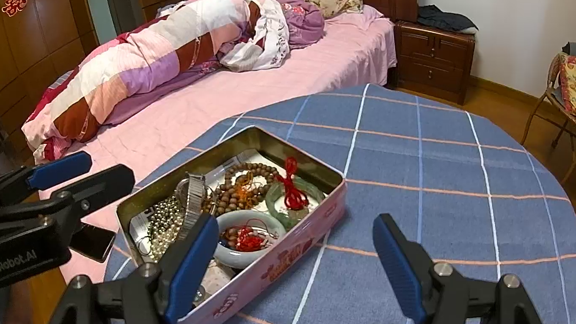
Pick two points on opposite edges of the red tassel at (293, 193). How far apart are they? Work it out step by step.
True size ~ 5.0 cm
Opposite edges: (285, 164), (298, 209)
Size in pixels = sqrt((298 - 285)**2 + (209 - 164)**2) = 47 px
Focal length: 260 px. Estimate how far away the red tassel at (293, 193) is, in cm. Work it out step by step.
Depth = focal length * true size / size in pixels = 260 * 5.0 / 47 = 27.7 cm
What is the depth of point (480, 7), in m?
1.271
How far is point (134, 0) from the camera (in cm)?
214.0
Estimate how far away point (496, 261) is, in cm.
18.0
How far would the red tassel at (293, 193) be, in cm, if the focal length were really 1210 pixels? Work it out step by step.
Depth = focal length * true size / size in pixels = 1210 * 5.0 / 47 = 128.7 cm
